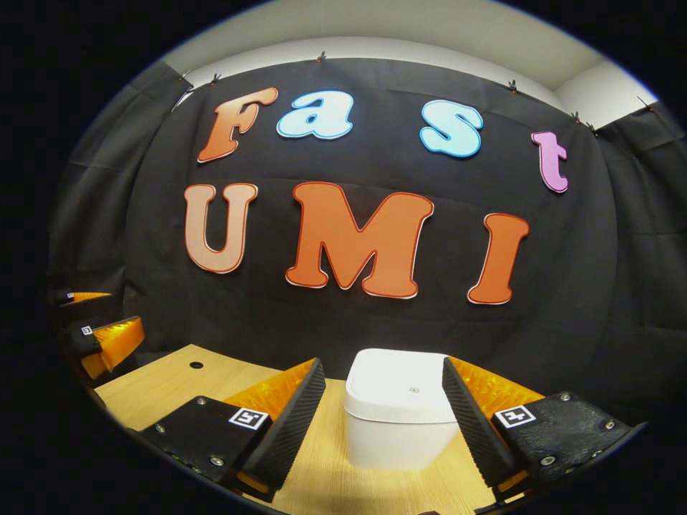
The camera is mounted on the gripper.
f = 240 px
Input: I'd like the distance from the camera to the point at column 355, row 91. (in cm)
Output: 53
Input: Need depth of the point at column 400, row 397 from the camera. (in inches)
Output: 10
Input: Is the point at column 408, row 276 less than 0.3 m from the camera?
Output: no
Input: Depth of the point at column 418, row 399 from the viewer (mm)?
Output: 235
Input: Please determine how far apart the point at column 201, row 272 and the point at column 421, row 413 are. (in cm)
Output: 74
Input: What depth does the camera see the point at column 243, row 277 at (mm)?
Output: 642
